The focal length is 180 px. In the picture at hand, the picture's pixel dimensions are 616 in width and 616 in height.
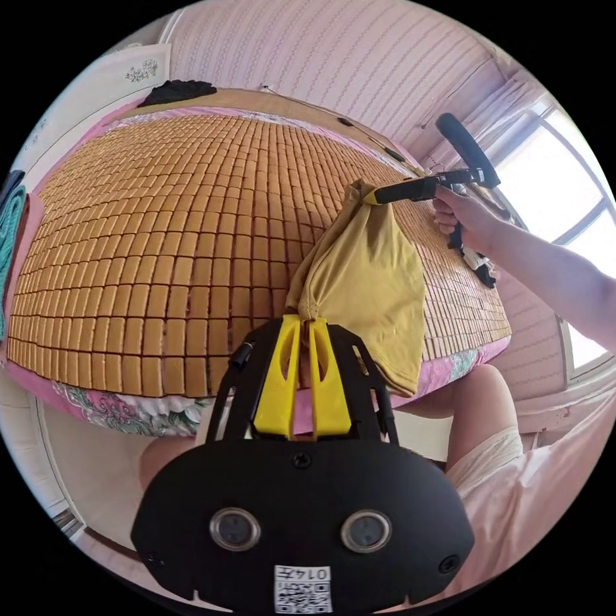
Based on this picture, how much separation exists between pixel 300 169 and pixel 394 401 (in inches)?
21.20

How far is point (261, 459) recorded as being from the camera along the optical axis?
0.142 ft

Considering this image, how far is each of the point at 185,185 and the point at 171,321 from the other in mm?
256

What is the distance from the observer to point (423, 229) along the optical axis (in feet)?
1.765

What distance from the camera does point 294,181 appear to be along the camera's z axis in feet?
1.170

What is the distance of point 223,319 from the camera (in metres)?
0.203

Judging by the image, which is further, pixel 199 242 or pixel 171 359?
pixel 199 242

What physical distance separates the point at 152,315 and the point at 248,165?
0.361 meters

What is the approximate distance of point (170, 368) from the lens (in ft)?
0.518

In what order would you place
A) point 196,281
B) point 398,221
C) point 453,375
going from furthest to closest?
point 398,221
point 453,375
point 196,281

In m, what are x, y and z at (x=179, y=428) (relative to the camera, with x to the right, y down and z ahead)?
(-0.148, 0.136, 0.153)

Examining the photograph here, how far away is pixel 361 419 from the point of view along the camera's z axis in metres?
0.060

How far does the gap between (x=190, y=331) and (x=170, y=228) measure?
161mm

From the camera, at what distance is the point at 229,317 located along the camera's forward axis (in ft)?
0.673

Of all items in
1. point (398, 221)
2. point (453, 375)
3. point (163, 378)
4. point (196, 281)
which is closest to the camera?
point (163, 378)

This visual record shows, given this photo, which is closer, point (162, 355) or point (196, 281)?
point (162, 355)

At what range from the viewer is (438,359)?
1.048 ft

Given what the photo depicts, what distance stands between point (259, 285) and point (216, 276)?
0.187ft

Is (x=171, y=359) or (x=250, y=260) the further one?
(x=250, y=260)

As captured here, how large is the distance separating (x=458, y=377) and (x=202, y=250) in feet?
2.064

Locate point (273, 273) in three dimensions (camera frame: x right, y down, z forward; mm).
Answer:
(-48, -48, 249)

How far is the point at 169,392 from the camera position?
149mm

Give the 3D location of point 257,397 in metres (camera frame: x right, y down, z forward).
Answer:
(-0.020, 0.036, 0.068)
